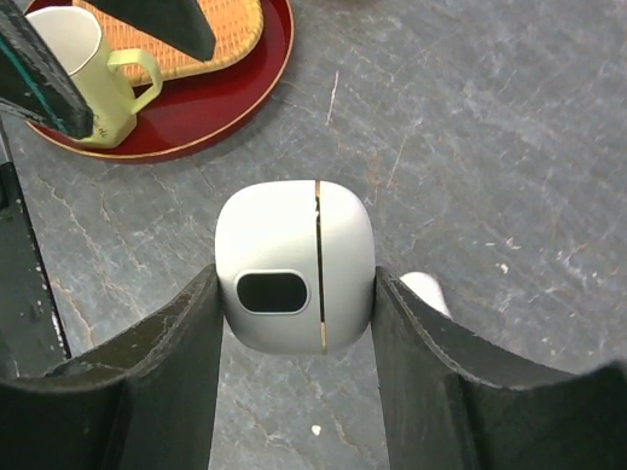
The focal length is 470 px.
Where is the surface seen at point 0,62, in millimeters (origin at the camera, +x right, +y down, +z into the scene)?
(-100, -55, 145)

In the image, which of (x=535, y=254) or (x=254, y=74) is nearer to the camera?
(x=535, y=254)

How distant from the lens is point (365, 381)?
0.371 meters

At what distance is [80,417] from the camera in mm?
50

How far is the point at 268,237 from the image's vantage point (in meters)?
0.124

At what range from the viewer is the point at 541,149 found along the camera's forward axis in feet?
1.466

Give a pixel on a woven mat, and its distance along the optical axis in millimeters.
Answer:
[227, 6], 498 millimeters

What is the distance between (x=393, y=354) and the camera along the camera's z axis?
0.111 metres

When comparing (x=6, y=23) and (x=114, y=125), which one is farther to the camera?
(x=114, y=125)

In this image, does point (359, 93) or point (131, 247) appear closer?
point (131, 247)

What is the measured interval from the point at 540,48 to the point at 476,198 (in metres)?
0.201

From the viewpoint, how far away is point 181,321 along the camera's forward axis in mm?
100

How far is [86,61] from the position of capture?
1.147 ft

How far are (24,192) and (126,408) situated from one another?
1.497 feet

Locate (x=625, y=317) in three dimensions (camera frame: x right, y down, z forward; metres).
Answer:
(0.252, 0.066, 0.385)

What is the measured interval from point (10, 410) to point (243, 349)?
13.71 inches

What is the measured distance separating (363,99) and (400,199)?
0.117m

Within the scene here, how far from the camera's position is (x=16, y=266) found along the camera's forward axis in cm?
40.9

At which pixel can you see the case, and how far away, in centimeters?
[294,266], 12.4 centimeters
